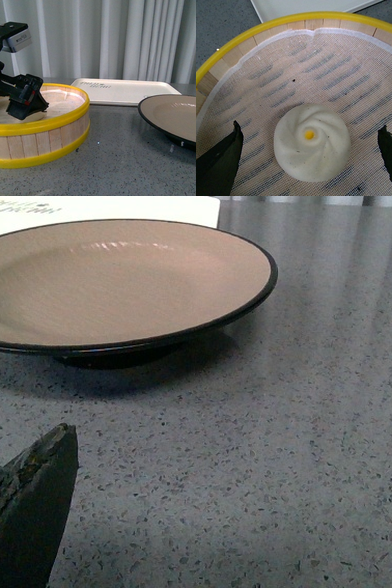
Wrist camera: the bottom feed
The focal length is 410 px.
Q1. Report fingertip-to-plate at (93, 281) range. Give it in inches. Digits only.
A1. 9.9

